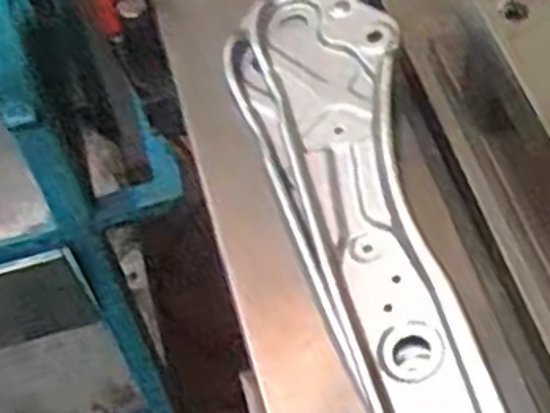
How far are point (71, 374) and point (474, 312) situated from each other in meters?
0.942

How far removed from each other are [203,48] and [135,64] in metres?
0.076

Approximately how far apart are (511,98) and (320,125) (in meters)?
0.145

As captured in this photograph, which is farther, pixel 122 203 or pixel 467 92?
pixel 122 203

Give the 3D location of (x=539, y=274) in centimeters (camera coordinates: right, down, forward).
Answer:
(19.9, 5.1, 68.2)

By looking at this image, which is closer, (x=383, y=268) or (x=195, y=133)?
(x=383, y=268)

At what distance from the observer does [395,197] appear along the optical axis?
643 millimetres

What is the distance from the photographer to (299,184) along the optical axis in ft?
2.296

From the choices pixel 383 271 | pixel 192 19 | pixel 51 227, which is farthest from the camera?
pixel 51 227

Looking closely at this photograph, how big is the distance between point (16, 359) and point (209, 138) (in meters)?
0.719

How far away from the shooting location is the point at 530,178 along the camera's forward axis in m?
0.658

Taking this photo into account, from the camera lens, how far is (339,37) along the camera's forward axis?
74.3 cm

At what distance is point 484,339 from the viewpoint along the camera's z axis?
0.750 m

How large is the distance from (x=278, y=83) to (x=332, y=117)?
0.176ft

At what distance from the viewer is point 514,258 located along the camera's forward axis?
0.700m

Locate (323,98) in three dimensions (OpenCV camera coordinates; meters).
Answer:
(0.038, -0.084, 0.714)

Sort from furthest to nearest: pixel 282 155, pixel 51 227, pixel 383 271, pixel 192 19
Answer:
pixel 51 227, pixel 192 19, pixel 282 155, pixel 383 271

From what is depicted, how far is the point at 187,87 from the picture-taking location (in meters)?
0.939

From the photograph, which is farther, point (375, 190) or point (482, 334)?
point (482, 334)

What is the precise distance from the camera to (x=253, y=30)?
747 mm

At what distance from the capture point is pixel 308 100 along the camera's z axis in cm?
72.2

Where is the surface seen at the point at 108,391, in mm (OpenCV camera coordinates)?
(-277, 308, 1533)

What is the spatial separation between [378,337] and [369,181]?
11.8 centimetres
